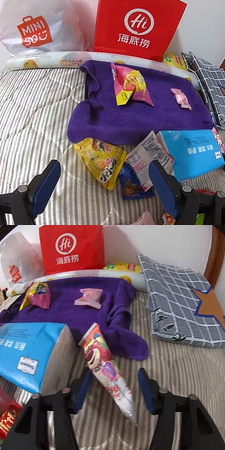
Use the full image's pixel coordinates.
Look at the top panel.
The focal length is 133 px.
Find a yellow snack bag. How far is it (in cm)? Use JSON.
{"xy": [103, 160], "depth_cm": 17.2}
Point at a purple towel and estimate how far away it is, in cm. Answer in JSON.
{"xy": [129, 114], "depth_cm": 27.0}
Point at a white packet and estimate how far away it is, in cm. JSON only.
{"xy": [147, 156], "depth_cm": 18.3}
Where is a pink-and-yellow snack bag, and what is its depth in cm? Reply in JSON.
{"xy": [130, 84], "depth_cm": 25.5}
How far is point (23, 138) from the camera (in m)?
0.208
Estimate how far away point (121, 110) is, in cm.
27.4
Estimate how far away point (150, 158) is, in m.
0.180
